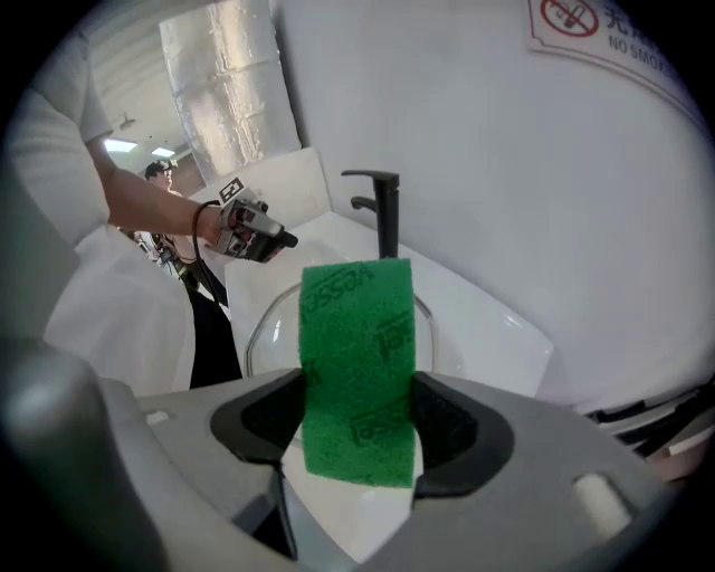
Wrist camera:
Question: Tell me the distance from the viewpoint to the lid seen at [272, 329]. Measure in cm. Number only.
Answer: 28.8

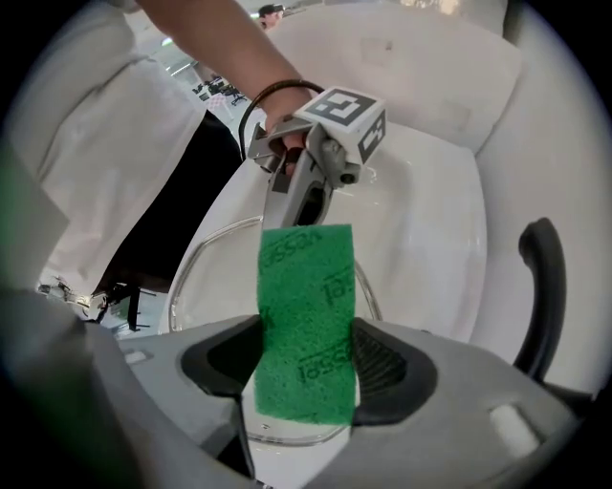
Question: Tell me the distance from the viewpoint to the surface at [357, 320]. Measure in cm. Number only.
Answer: 7.7

